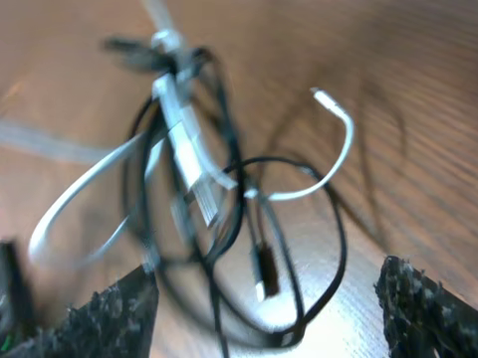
Along the gripper's forward direction, how far do the fingertips have left to the black plug at (266, 272)? (Unit: cm) A rough figure will do. Just the number. 14
Is the gripper's aim off the black plug at (266, 272) by no more than 5cm? Return a boolean. False
